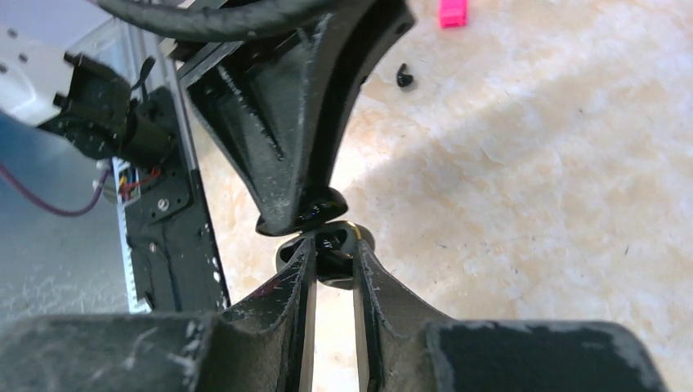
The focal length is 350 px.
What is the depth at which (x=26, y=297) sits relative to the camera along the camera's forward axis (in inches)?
18.84

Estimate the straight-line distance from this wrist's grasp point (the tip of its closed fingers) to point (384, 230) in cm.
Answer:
20.6

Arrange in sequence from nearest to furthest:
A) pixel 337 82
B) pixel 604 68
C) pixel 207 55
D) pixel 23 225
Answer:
pixel 207 55 < pixel 337 82 < pixel 604 68 < pixel 23 225

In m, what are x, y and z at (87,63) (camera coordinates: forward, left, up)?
(0.351, 0.260, 0.136)

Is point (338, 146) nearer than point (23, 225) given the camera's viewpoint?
Yes

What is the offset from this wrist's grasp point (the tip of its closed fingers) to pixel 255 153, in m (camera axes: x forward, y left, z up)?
(0.018, 0.039, 0.042)

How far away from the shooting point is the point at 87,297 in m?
0.444

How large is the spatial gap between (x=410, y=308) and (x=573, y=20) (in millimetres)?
396

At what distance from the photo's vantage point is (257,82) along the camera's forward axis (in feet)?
0.522

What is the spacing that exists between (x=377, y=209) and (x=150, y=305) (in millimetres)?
285

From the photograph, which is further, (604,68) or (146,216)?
(146,216)

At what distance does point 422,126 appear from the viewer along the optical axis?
36.8 cm

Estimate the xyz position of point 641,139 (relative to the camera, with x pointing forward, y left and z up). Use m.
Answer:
(0.300, -0.254, 0.051)

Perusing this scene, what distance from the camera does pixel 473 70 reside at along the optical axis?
367 millimetres

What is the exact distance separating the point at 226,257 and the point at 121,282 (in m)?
0.151

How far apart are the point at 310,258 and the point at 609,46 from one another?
1.223 ft

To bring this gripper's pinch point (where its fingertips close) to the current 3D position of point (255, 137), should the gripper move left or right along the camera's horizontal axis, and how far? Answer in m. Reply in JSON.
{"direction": "left", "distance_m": 0.039}

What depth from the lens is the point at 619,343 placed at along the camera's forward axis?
0.107ft

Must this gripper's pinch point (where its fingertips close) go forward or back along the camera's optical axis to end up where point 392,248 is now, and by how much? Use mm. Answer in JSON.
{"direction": "forward", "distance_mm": 195}

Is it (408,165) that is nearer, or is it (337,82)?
(337,82)

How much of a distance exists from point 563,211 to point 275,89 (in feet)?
0.892

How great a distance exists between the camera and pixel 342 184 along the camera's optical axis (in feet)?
1.246

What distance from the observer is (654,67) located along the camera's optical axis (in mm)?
313

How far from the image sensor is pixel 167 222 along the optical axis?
0.439 m

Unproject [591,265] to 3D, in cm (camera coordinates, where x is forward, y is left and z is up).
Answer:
(28.7, -20.1, -5.5)

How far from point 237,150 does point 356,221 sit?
0.209 m

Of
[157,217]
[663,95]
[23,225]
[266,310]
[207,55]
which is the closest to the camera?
[266,310]
